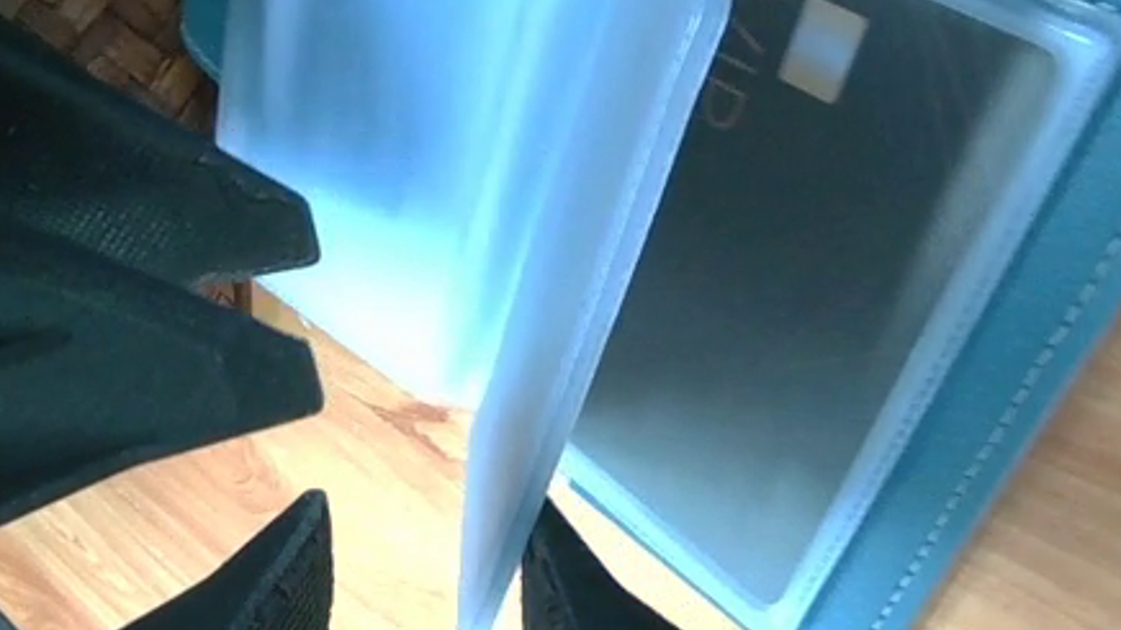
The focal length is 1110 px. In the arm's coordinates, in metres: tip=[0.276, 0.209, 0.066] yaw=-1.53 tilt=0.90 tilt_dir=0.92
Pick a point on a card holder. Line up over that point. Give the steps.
Card holder: pixel (746, 147)
Where the gripper would land: (596, 438)
Offset right in the image ≈ 0.023 m
Offset up in the image ≈ 0.048 m
Image right, in the arm's axes = (cos(yaw), sin(yaw)) = (cos(-1.53), sin(-1.53)) = (0.041, -0.999)
Image up, in the arm's axes = (-sin(yaw), cos(yaw)) = (0.999, 0.041)
Move = offset right * image right + offset up * image up = 0.023 * (0.041, -0.999) + 0.048 * (0.999, 0.041) = (0.049, -0.021) m
Target = tip + move = (0.276, 0.209) + (0.049, -0.021) = (0.325, 0.188) m
Length of the move = sqrt(0.049^2 + (-0.021)^2) = 0.053 m
Lined up before moving (within 0.02 m)? 0.053 >= 0.02, so no
